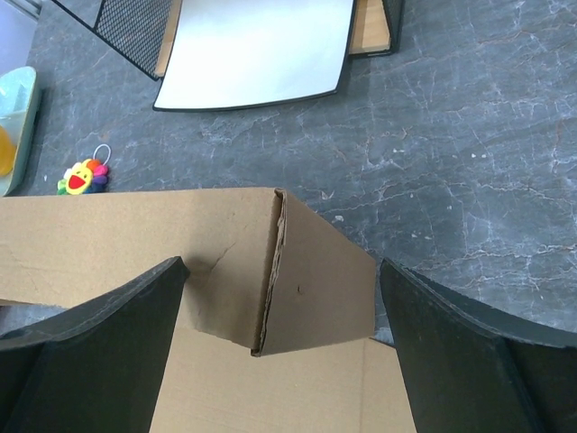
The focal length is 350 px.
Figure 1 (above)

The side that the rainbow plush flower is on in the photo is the left.
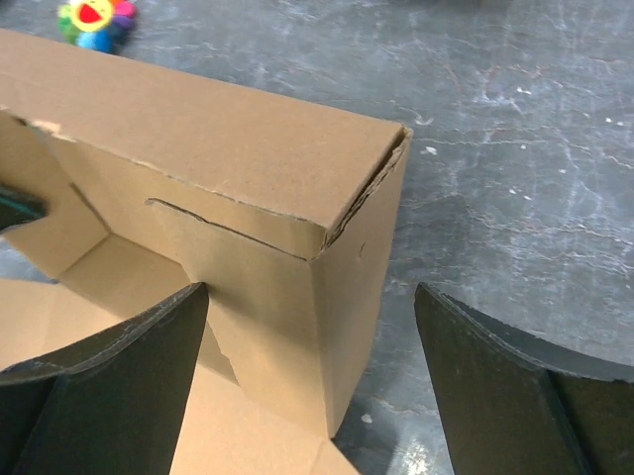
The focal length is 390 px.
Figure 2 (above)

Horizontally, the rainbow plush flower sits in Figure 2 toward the left.
